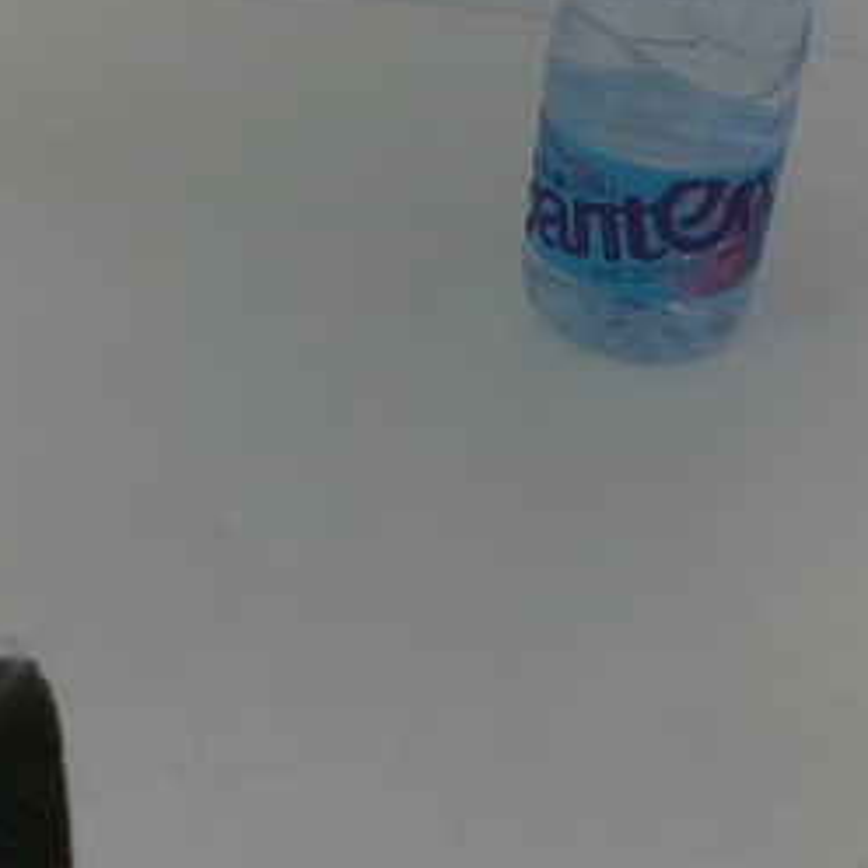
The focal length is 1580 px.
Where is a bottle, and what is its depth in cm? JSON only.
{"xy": [680, 36], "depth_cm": 38.5}
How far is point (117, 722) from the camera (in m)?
0.31
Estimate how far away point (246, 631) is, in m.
0.33
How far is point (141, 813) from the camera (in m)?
0.29
